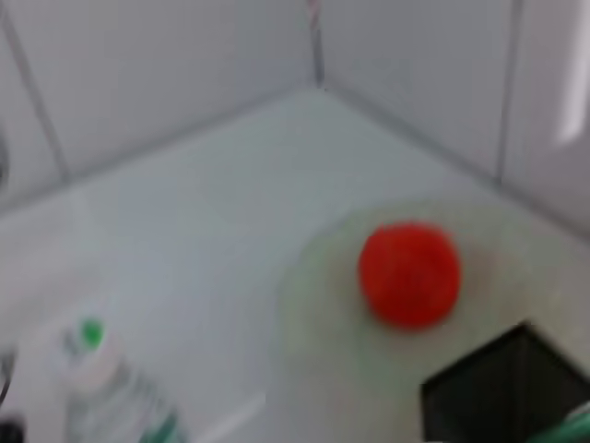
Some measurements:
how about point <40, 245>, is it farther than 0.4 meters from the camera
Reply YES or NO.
YES
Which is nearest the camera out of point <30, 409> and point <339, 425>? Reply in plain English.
Point <339, 425> is nearer.
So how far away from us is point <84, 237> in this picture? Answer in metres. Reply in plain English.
Roughly 0.640 meters.
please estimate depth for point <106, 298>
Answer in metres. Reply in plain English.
Depth: 0.552 meters.
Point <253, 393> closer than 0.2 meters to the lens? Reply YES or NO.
NO
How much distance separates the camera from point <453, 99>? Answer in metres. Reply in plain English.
Its depth is about 0.647 meters.
